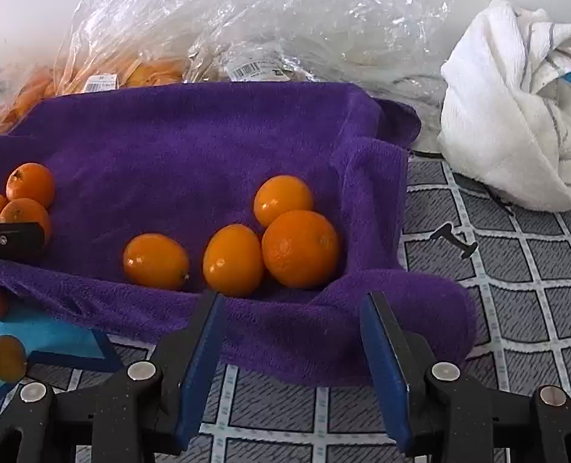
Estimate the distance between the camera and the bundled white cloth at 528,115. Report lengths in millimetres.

Approx. 189 millimetres.

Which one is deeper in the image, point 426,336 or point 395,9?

Point 395,9.

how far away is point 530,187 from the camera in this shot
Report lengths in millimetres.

Approx. 197 millimetres.

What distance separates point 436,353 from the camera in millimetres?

Approx. 138 millimetres.

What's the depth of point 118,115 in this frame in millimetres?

Approx. 315 millimetres.

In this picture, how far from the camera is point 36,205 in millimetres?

Approx. 217 millimetres.

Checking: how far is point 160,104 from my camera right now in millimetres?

Approx. 309 millimetres.

